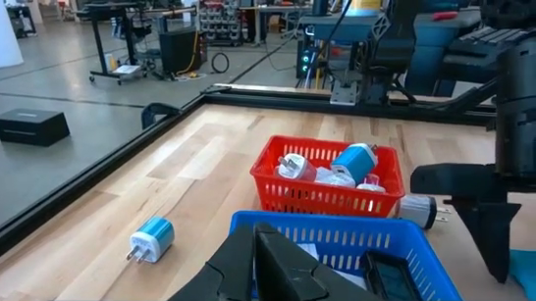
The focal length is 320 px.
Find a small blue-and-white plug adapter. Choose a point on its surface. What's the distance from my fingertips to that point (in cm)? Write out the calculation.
Where the fingertips would meet: at (254, 235), depth ≈ 11.0 cm
Small blue-and-white plug adapter: at (151, 238), depth ≈ 30.0 cm
Ahead = object depth - fingertip depth = 30.0 - 11.0 = 19.0 cm
Right of the fingertips ≈ -7.9 cm
Down from the fingertips ≈ 3.7 cm
Total distance = sqrt(ahead^2 + right^2 + down^2) = sqrt(19.0^2 + (-7.9)^2 + 3.7^2) = 20.9 cm
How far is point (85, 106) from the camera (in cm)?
342.4
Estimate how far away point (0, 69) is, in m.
4.85
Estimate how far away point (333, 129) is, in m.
0.58
